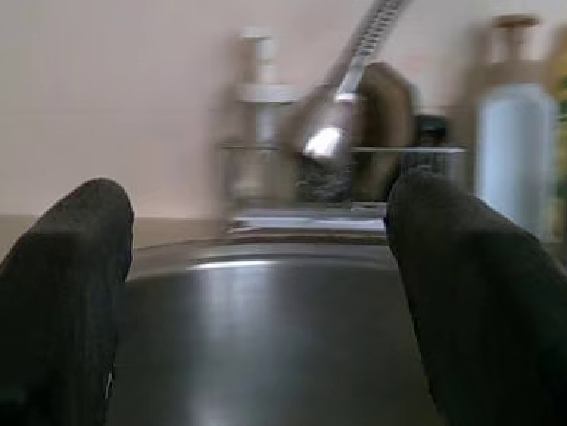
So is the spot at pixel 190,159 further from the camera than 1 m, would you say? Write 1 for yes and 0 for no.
0
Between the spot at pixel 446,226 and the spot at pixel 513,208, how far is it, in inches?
Around 17.8 in
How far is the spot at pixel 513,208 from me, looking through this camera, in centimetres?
Around 50.5 cm
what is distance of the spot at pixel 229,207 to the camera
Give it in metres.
Around 0.549 m
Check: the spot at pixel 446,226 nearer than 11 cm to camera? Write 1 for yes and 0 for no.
1
